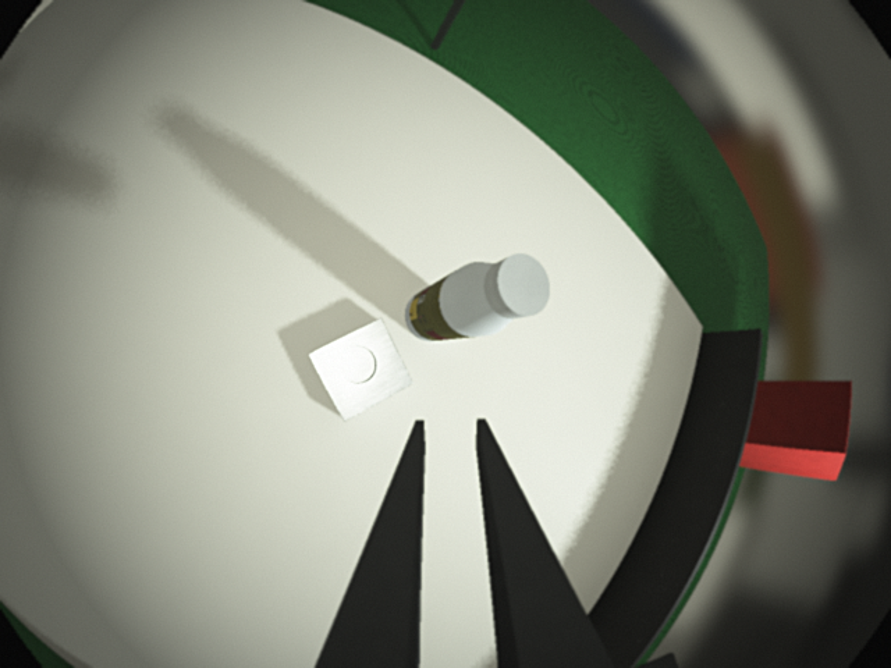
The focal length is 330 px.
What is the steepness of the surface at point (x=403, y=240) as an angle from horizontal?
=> 0°
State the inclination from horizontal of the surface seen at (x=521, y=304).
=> 0°
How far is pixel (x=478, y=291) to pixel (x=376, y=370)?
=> 0.12 meters
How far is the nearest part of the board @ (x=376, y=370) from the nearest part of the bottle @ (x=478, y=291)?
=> 0.02 meters
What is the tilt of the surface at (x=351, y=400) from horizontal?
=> 0°
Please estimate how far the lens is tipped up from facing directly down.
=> 22°
